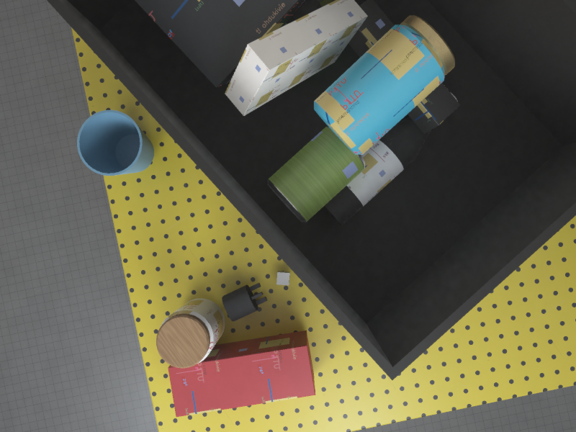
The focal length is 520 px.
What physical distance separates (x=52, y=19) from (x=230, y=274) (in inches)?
43.71

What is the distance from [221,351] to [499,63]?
552 mm

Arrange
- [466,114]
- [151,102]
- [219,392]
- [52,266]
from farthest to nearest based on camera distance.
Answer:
[52,266] → [466,114] → [219,392] → [151,102]

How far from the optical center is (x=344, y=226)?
74.8cm

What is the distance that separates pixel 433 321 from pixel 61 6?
0.51 meters

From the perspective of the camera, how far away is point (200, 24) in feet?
2.02

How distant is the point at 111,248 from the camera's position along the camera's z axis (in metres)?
1.45

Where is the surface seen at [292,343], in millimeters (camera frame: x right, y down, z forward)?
(6, 169, 687)

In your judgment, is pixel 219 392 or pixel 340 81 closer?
pixel 340 81

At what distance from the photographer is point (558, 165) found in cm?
67.7

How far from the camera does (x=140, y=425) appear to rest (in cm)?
144.2

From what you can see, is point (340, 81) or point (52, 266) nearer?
point (340, 81)

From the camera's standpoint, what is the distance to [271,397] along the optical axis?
663 mm

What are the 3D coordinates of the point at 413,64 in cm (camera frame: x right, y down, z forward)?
(13.2, -15.9, 54.1)

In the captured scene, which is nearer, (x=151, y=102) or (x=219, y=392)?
(x=151, y=102)

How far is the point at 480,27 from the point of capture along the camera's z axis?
68.5cm

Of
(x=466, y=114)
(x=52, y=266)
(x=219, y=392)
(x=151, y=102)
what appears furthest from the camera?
(x=52, y=266)

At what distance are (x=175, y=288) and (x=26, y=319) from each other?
3.011ft

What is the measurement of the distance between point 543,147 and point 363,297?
1.100 ft

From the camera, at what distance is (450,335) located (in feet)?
2.45

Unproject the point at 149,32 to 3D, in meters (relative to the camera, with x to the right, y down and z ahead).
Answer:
(-0.203, -0.270, 0.756)

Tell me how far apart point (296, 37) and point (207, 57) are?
0.12 m

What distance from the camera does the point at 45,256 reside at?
1451mm
